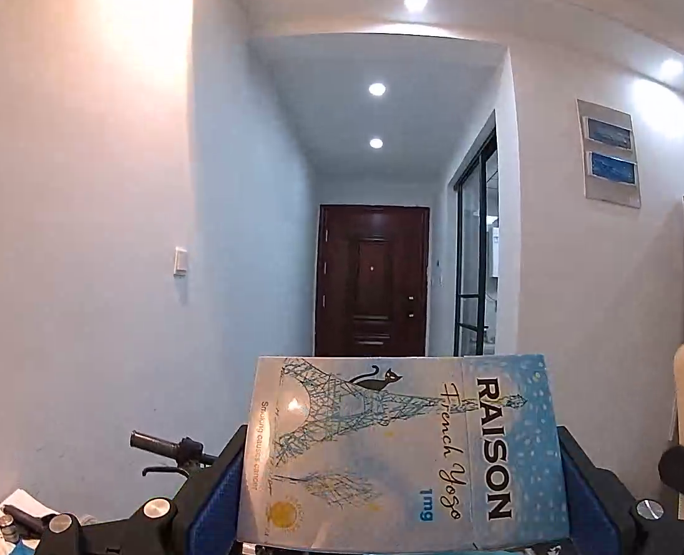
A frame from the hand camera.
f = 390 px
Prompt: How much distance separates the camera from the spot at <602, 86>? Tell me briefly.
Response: 1.38 m.

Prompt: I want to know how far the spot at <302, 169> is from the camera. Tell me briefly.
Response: Maybe 3.23 m.

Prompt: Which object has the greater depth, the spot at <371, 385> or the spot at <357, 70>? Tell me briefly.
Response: The spot at <357, 70> is more distant.

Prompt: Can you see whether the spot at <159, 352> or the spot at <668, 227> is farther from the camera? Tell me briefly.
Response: The spot at <668, 227> is the more distant one.

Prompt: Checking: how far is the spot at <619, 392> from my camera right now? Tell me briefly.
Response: I'd say 1.29 m.

